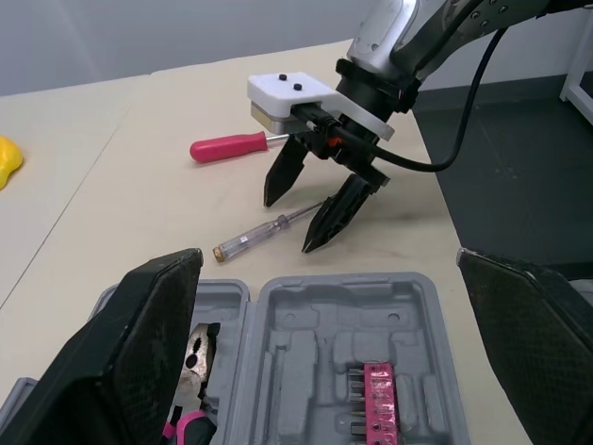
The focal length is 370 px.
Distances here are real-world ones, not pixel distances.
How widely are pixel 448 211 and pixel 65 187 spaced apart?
16.04 inches

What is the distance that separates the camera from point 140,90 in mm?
580

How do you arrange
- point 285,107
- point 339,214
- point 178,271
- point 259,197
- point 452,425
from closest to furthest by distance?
point 178,271, point 452,425, point 285,107, point 339,214, point 259,197

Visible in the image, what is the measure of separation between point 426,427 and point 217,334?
0.14 m

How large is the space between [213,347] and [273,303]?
0.158 feet

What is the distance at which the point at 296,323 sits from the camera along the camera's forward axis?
246 millimetres

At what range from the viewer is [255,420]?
0.20 meters

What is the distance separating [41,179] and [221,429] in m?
0.39

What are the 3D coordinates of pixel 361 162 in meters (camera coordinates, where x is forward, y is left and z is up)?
(0.257, -0.045, 0.041)

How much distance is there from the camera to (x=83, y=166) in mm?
448

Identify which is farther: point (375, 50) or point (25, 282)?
point (25, 282)

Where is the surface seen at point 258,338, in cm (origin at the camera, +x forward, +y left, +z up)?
(23.3, 2.4, -7.3)

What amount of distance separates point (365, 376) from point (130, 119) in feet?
1.53

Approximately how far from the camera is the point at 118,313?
0.209 feet

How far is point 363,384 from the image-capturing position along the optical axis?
210mm

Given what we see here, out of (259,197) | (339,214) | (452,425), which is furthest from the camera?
(259,197)

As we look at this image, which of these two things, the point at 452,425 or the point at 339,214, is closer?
the point at 452,425

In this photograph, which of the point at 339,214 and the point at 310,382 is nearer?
the point at 310,382

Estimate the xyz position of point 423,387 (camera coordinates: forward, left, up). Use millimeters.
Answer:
(205, -71, -92)

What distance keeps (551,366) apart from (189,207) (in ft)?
1.09

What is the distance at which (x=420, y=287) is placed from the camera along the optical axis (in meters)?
0.24

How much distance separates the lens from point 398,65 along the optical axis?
24.7cm

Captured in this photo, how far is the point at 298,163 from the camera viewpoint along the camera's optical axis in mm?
321
